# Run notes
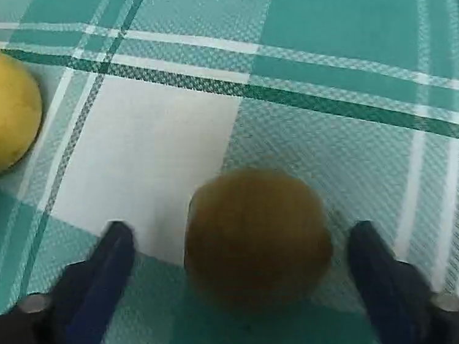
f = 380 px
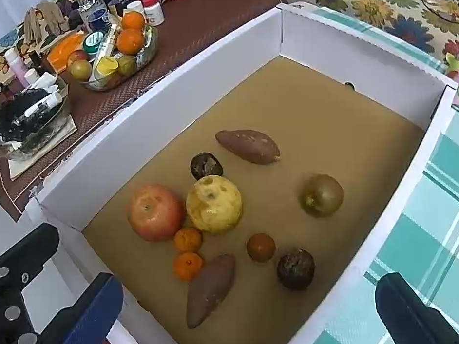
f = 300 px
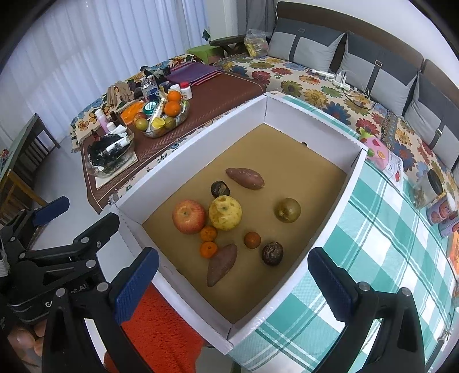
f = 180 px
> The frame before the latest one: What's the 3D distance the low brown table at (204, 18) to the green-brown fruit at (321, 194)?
Around 0.684 m
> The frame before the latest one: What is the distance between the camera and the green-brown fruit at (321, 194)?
Around 0.322 m
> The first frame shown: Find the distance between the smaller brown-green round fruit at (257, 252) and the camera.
Around 0.099 m
